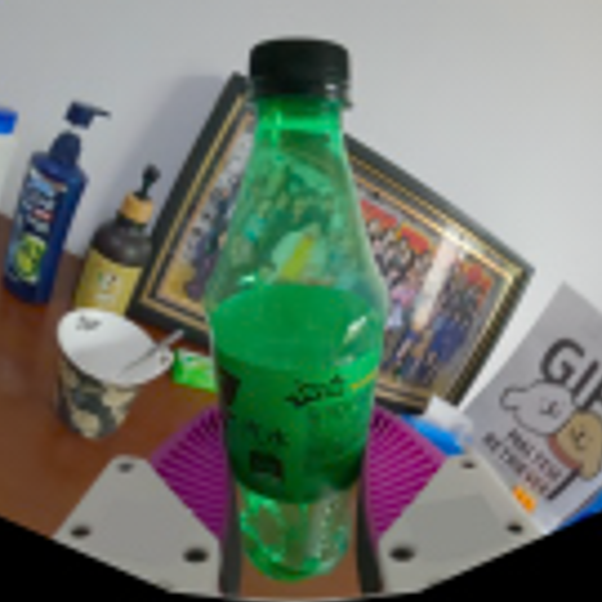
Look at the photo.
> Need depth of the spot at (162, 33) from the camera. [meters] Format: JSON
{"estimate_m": 0.429}
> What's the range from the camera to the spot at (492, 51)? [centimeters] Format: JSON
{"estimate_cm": 50.3}
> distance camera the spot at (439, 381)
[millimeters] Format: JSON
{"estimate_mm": 689}
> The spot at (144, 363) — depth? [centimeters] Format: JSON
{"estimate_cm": 32.6}
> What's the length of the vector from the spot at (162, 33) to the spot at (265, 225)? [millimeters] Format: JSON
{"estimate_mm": 524}
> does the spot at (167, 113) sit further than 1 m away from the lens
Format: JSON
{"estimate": false}
